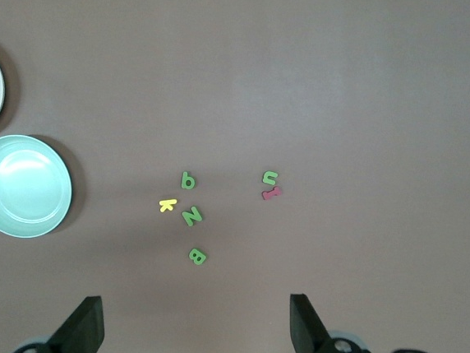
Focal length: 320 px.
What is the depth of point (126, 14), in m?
0.571
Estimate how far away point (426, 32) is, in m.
0.550
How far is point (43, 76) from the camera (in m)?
0.594
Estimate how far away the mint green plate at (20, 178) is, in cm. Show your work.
Actual span ≈ 19.8 cm
Edges: (20, 135), (20, 237)
Apparent span = 237 - 135 = 102 px
Depth = focal length * actual span / apparent span = 320 * 19.8 / 102 = 62.1 cm
